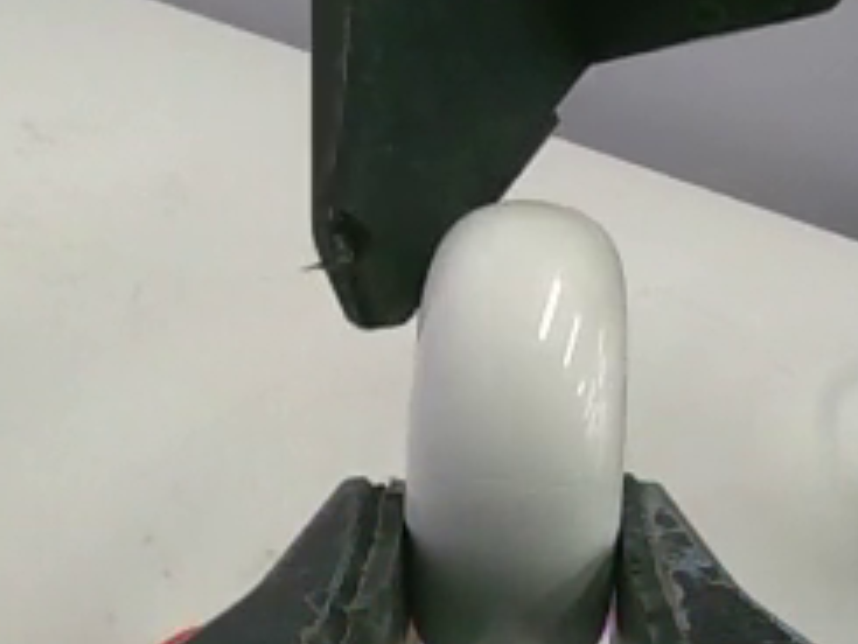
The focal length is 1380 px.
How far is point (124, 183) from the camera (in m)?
0.631
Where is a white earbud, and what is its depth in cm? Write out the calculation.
Pixel: (523, 323)
Edge pixels: (413, 440), (622, 451)
Apparent size = √((622 − 413)² + (451 − 440)²) = 209 px
True size ≈ 1.9 cm
Depth = focal length × true size ÷ apparent size = 1380 × 1.9 ÷ 209 = 12.5 cm
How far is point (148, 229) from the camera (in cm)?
60.1
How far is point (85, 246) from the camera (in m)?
0.578
